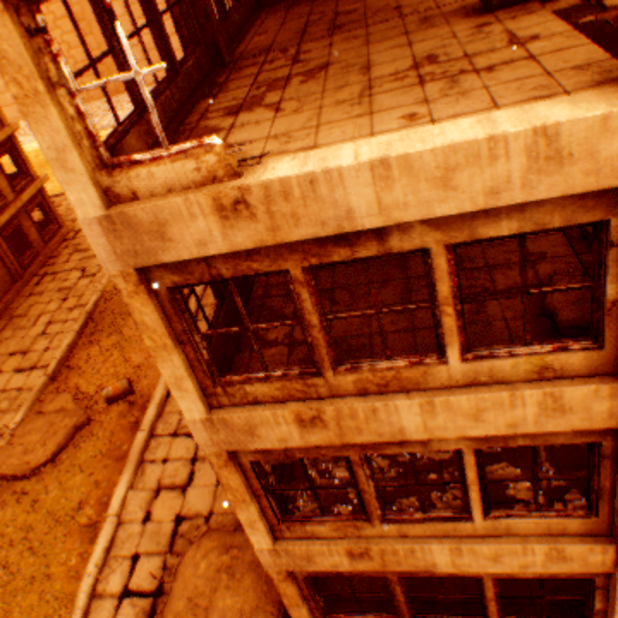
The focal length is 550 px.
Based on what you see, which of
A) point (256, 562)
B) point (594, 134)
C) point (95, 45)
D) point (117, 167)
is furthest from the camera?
point (95, 45)

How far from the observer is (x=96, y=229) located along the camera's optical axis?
17.2ft

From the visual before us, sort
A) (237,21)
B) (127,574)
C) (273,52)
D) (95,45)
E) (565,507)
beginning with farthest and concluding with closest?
(95,45)
(127,574)
(237,21)
(273,52)
(565,507)

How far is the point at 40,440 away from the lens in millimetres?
16656

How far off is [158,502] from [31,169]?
2117 centimetres

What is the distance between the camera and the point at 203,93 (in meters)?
7.83

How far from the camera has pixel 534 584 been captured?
1068cm

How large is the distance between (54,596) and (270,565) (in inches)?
258

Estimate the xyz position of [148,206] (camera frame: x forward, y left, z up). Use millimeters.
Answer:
(5028, 1542, 987)

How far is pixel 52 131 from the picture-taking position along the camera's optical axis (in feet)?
15.0

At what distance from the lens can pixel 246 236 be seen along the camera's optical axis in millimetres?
5170

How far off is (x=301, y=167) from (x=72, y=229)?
2881 cm

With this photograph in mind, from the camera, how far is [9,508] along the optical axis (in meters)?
14.9

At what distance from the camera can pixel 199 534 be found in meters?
13.2

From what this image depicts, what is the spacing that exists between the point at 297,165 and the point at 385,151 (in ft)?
2.56

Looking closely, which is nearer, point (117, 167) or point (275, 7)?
point (117, 167)

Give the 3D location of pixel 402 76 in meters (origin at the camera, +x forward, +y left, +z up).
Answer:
(6.20, -1.06, 2.70)

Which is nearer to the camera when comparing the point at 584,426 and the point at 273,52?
the point at 584,426

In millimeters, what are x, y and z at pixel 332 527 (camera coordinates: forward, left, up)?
(8544, -281, -3145)

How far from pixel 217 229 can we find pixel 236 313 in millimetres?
3395

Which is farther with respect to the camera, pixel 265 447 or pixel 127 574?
pixel 127 574

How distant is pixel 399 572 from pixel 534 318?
183 inches

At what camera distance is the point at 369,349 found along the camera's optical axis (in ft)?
24.0
